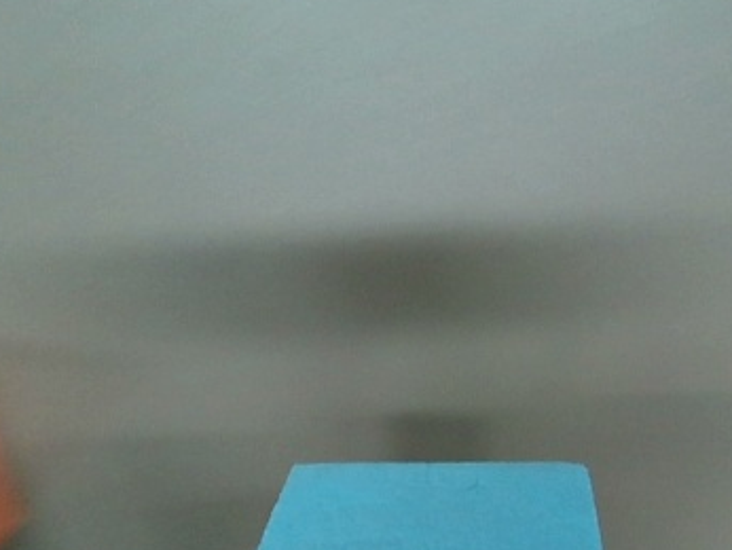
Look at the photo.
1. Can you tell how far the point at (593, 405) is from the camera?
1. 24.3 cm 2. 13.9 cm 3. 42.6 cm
1
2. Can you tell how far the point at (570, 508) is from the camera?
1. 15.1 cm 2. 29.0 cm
1
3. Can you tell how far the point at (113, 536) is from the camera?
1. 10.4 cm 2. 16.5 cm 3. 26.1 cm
3
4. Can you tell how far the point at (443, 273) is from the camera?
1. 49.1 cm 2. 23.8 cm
2
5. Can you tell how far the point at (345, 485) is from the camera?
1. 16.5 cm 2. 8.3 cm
1
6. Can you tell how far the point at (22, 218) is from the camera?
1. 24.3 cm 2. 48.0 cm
1
